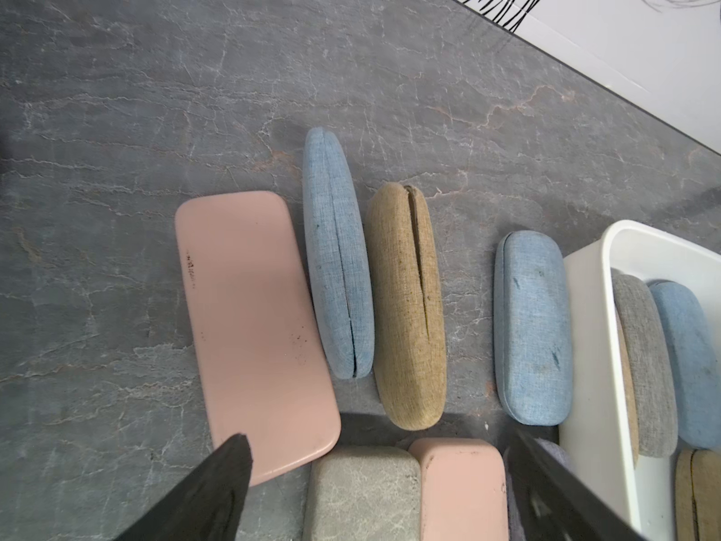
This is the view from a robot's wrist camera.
<question>How far off is pixel (x=366, y=106) from whoever took this picture?</question>
<answer>29.5 centimetres</answer>
<question>Length of the straight line joining pixel (x=364, y=167) and pixel (x=394, y=326)?</question>
<answer>14.8 centimetres</answer>
<question>I want the depth gap: how far behind pixel (x=435, y=458) is pixel (x=688, y=68)?</question>
<answer>23.4 centimetres</answer>
